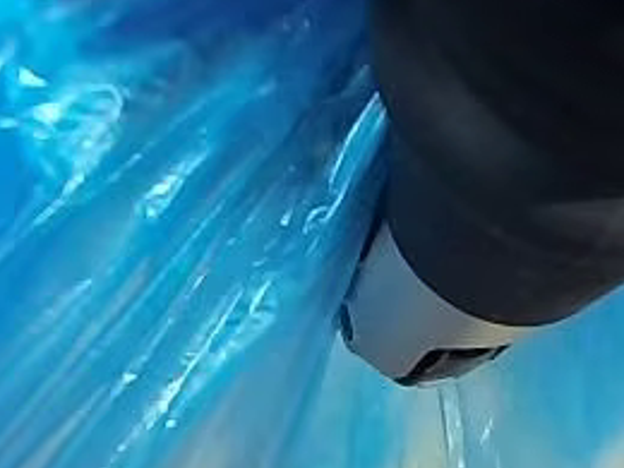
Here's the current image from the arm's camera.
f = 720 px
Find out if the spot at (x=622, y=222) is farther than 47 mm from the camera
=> yes
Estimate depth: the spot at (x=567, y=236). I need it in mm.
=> 65 mm
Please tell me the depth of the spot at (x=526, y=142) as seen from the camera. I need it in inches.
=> 2.3 in
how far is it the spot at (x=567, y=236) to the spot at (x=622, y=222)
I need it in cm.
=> 0.5 cm
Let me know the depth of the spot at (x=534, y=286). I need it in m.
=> 0.074 m
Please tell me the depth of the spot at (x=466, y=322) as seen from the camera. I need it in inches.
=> 3.1 in
